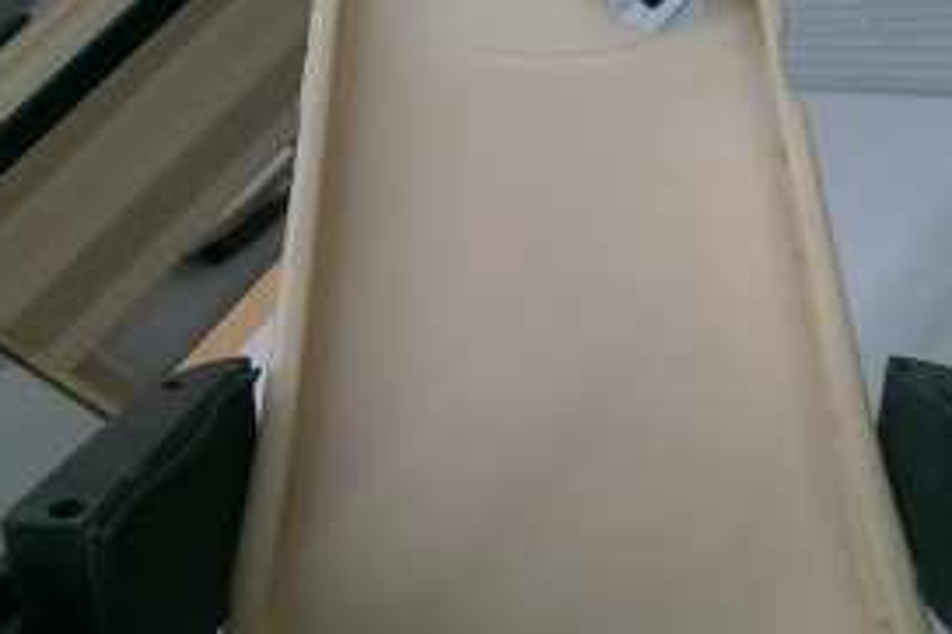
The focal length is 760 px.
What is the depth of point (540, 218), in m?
0.113
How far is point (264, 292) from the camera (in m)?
0.558
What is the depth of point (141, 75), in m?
1.331
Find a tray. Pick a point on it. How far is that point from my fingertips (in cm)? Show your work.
Where the fingertips would meet: pixel (549, 404), depth ≈ 11.4 cm
Tray: pixel (572, 569), depth ≈ 8.9 cm
Ahead = object depth - fingertip depth = 8.9 - 11.4 = -2.5 cm
Right of the fingertips ≈ 0.1 cm
Down from the fingertips ≈ 1.8 cm
Total distance = √(ahead² + right² + down²) = √((-2.5)² + 0.1² + 1.8²) = 3.1 cm
